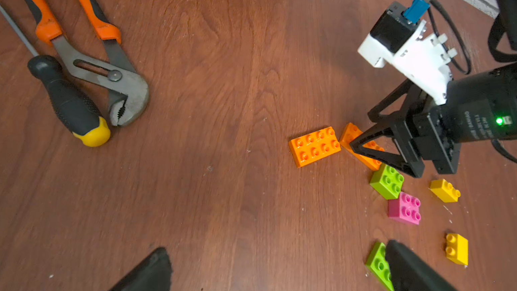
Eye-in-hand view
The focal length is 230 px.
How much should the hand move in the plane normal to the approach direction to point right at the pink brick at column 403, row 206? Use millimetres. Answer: 158 millimetres to the right; 133 millimetres down
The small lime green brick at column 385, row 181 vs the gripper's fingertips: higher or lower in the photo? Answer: higher
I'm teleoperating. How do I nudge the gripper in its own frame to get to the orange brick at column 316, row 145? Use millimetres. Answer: 44 millimetres to the right; 63 millimetres down; 180 millimetres forward
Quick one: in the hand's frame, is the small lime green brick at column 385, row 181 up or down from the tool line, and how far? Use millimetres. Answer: 106 millimetres down
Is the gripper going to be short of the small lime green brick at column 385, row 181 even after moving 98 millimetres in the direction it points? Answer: yes
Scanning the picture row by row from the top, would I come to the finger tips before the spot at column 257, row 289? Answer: yes
